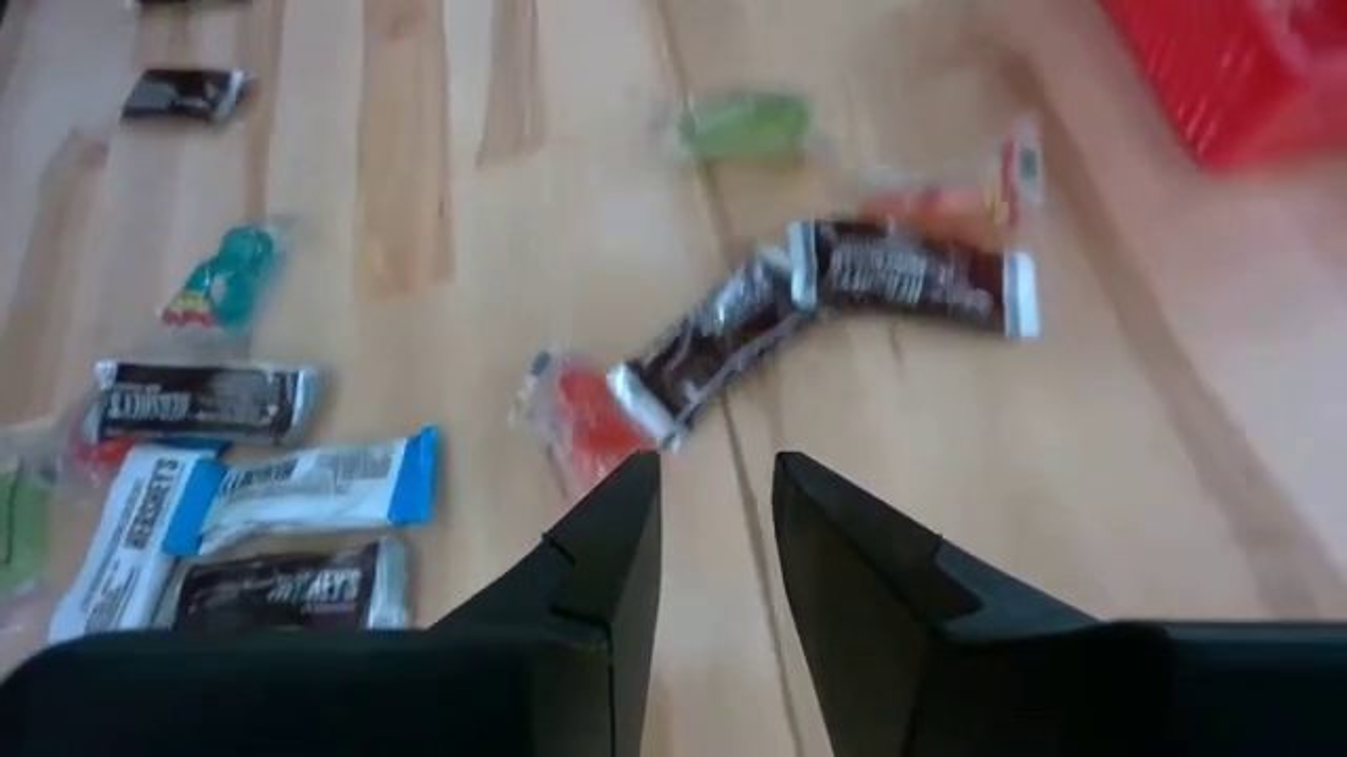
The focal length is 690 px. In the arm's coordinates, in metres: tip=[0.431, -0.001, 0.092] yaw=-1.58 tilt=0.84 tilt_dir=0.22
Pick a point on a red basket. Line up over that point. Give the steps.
Red basket: pixel (1242, 59)
Spot straight below the gripper: (790, 582)
Offset right in the image ≈ 0.129 m
Offset up in the image ≈ 0.118 m
Image right, in the arm's axes = (cos(yaw), sin(yaw)) = (cos(-1.58), sin(-1.58)) = (-0.009, -1.000)
Image up, in the arm's axes = (-sin(yaw), cos(yaw)) = (1.000, -0.009)
Move = offset right · image right + offset up · image up = 0.129 · (-0.009, -1.000) + 0.118 · (1.000, -0.009) = (0.117, -0.130) m
Target = tip + move = (0.431, -0.001) + (0.117, -0.130) = (0.548, -0.131) m
Length of the move = √(0.117² + (-0.130)²) = 0.175 m
Already lined up (within 0.02 m)? 0.175 ≥ 0.02, so no
